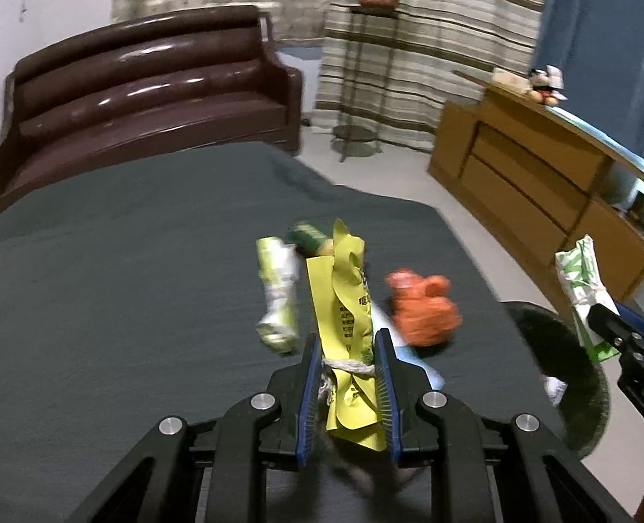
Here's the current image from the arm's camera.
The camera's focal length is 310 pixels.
Q: Work out how far the spot at pixel (352, 186) is from the camera's viewpoint. Give it in millimeters. Use a full sentence.
A: The spot at pixel (352, 186) is at a depth of 1477 mm.
Q: Work out how far the spot at pixel (113, 120) is from the camera's viewpoint. Give it in millimeters. Use a full sentence.
A: The spot at pixel (113, 120) is at a depth of 1287 mm.
Q: Work out how far the spot at pixel (386, 264) is from the camera's viewpoint. Give it in millimeters. Use a full sentence.
A: The spot at pixel (386, 264) is at a depth of 246 mm.
Q: Work out how far the spot at pixel (274, 343) is from the camera's viewpoint. Give it in millimeters. Use a full sentence.
A: The spot at pixel (274, 343) is at a depth of 174 mm.
Q: Work out how far the spot at pixel (539, 380) is from the camera's viewpoint. Give it in millimeters. Use a full sentence.
A: The spot at pixel (539, 380) is at a depth of 165 mm.
Q: Work out how far the spot at pixel (216, 222) is from the camera's viewpoint. Give it in millimeters. Use a full sentence.
A: The spot at pixel (216, 222) is at a depth of 275 mm.
Q: Let me know the depth of the spot at pixel (240, 151). Give it in millimeters. Use a full sentence.
A: Measured from the camera, the spot at pixel (240, 151) is 434 mm away.
Q: So how far is the spot at pixel (539, 380) from the spot at pixel (386, 264)? Give it in millimeters. Use a full sentence.
A: The Euclidean distance from the spot at pixel (539, 380) to the spot at pixel (386, 264) measures 152 mm.
